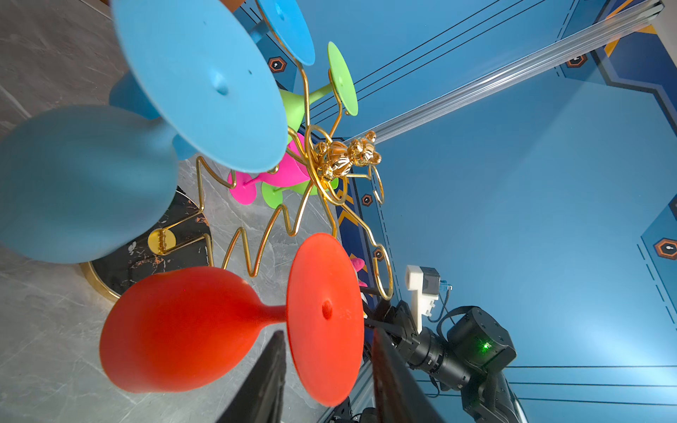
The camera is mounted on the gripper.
Input: Let me know the depth of the spot at pixel [68, 146]. (in meters) Number only.
Output: 0.113
Input: Estimate the distance from the camera to the spot at pixel [595, 281]. (in meters) Number only.
Output: 0.595
Input: Would the spot at pixel [378, 385] be more than 0.2m from the camera in this shot?
Output: nope
Input: whats closer to the camera the spot at pixel [570, 269] or the spot at pixel [100, 125]
Output: spot at pixel [100, 125]
Input: So how far away from us is the spot at pixel [456, 185] in this picture? (in meters) Number only.
Output: 0.775
Input: Please estimate how far the spot at pixel [595, 281] lies from the spot at pixel [378, 385]. (in meters) Number only.
Output: 0.832
Input: Please tell me the depth of the spot at pixel [495, 387] as seen from the camera. (in meters) Number only.
Output: 0.350
Input: Distance of the spot at pixel [570, 269] relative to the spot at pixel [495, 387]? (in meters) Number only.
Output: 0.477
